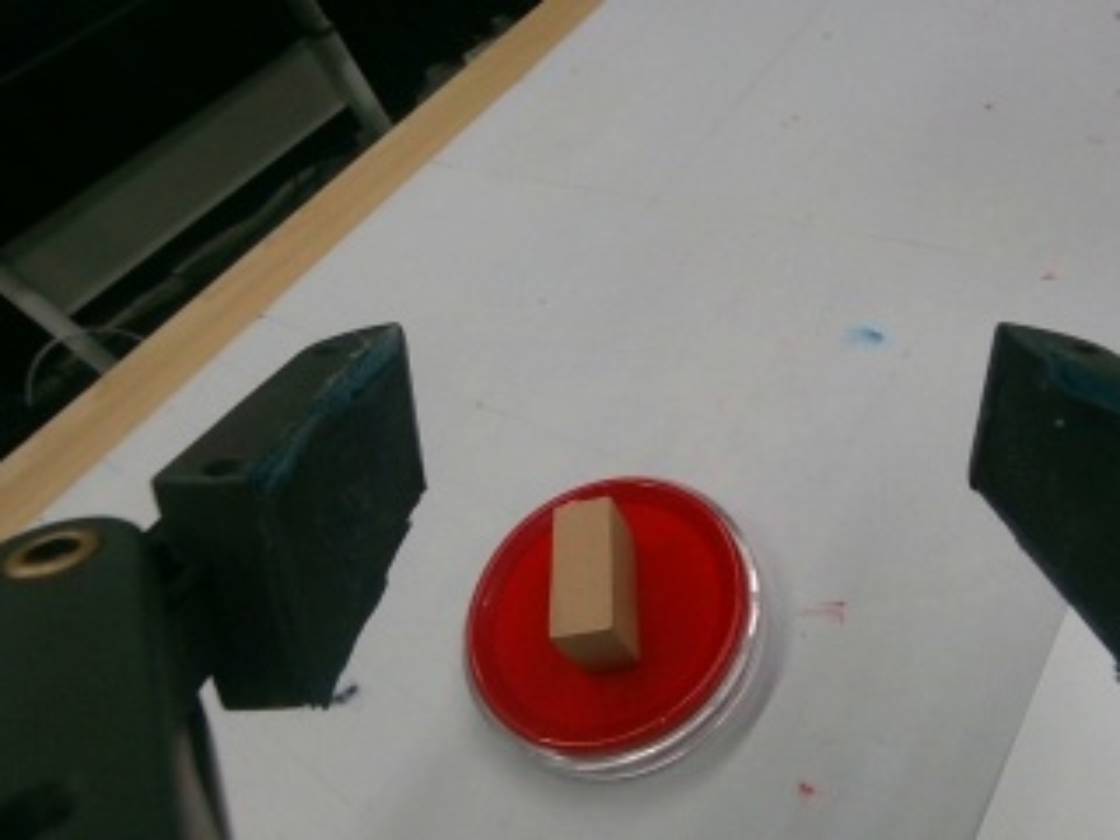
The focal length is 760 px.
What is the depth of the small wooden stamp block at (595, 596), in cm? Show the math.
Real size ≈ 3.9 cm
Edge pixels: (595, 498), (595, 666)
Size in the image = 666 - 498 = 168 px
Distance from the camera = focal length · real size / size in the image = 760 · 3.9 / 168 = 17.6 cm
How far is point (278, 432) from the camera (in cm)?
7.6
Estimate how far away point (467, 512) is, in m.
0.25
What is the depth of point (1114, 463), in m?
0.08
